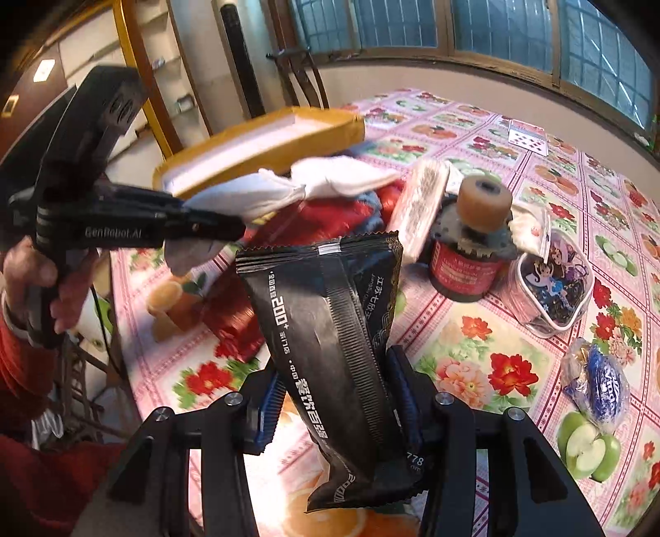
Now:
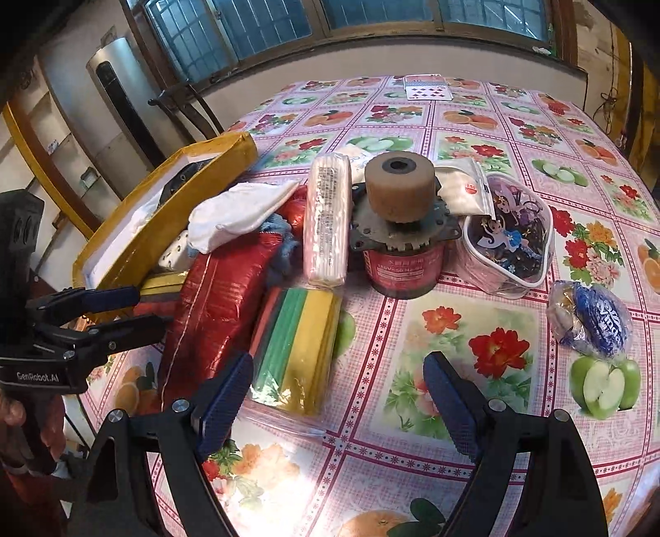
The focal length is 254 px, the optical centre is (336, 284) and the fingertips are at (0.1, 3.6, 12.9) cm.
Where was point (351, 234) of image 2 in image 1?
[433, 226]
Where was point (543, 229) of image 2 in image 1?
[582, 291]
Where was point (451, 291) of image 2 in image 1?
[491, 309]
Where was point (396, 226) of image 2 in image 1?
[468, 234]
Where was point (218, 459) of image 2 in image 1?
[235, 372]
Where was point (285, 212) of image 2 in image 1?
[379, 194]
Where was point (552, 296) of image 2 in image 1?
[571, 349]
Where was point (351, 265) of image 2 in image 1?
[419, 257]
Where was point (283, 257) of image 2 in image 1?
[367, 227]
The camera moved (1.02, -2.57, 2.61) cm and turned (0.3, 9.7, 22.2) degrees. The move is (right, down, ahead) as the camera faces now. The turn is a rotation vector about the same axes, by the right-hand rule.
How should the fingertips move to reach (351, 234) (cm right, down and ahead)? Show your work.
Match in image 1: (433, 226)
Lens distortion: too large to triangulate
Estimated depth ≈ 13.6 cm
Right of the camera = (x - centre x) * depth / focal length = (351 - 336) * 13.6 / 254 = 0.8 cm
Down from the camera = (y - centre y) * depth / focal length = (234 - 284) * 13.6 / 254 = -2.7 cm
Offset = (right, down, depth) - fingertips = (0.8, -2.7, 13.6) - (0.1, 3.6, 12.9) = (0.7, -6.3, 0.7) cm
Is that point where the fingertips would close? no
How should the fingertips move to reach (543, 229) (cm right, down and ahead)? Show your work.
Match in image 1: (582, 291)
Lens distortion: too large to triangulate
Estimated depth ≈ 14.1 cm
Right of the camera ≈ 15.5 cm
Down from the camera ≈ -4.1 cm
Offset = (right, down, depth) - fingertips = (15.5, -4.1, 14.1) - (0.1, 3.6, 12.9) = (15.4, -7.7, 1.2) cm
Is that point where the fingertips would close? no
